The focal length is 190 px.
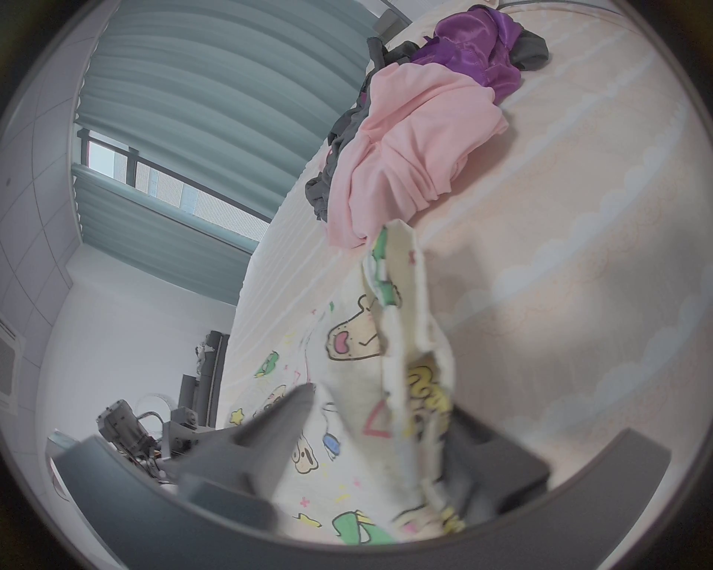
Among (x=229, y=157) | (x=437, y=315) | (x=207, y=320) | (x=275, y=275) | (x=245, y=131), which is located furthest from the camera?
(x=207, y=320)

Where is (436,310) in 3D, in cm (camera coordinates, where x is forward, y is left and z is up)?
(13.1, -5.7, -1.8)

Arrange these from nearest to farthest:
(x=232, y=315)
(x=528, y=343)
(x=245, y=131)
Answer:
(x=528, y=343)
(x=245, y=131)
(x=232, y=315)

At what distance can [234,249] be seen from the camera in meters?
1.78

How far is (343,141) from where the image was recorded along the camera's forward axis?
0.591ft

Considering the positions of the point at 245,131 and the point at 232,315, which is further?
the point at 232,315

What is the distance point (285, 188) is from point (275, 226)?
0.68 meters

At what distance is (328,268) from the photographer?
0.28m

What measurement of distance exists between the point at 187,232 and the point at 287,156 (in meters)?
1.28

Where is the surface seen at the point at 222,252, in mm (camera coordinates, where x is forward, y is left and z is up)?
(1775, 1415, 350)

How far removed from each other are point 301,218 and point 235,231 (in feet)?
5.29

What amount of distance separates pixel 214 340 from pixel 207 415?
36.26 inches

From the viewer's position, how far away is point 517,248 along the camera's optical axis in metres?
0.10

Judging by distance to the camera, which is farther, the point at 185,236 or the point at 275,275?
the point at 185,236

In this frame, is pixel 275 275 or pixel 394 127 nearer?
pixel 394 127

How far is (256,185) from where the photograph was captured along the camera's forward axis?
4.453 feet

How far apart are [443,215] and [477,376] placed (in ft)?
0.42

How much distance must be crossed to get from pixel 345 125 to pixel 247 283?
1.07 meters

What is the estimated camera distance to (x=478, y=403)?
0.09m

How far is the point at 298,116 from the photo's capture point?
100.3 centimetres

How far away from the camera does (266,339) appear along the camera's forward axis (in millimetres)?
408

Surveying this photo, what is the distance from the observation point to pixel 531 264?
0.09 m

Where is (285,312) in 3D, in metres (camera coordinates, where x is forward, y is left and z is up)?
(0.364, 0.139, -0.053)
